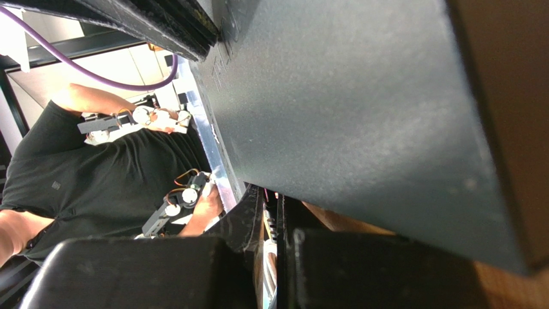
1. How far apart are the spot at pixel (211, 26) and the spot at pixel (227, 230) in real space, point to point? Say it as you would aloud.
six centimetres
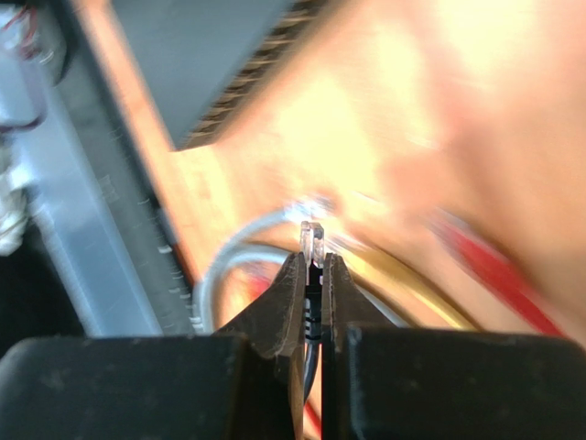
2. How far apart are the spot at pixel (319, 108) and the spot at pixel (293, 48) in real space, point to point? Say it as you would aloud.
three centimetres
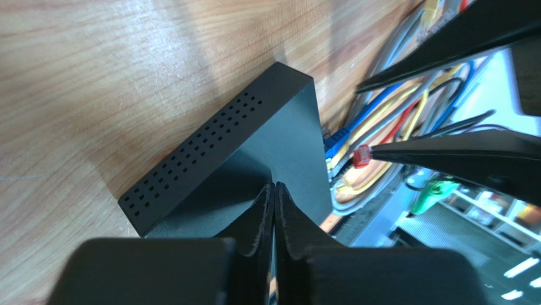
3. How far apart are the spot at pixel (507, 271) and the spot at pixel (218, 43) in real space, point to point? Say it as you would aloud.
five hundred centimetres
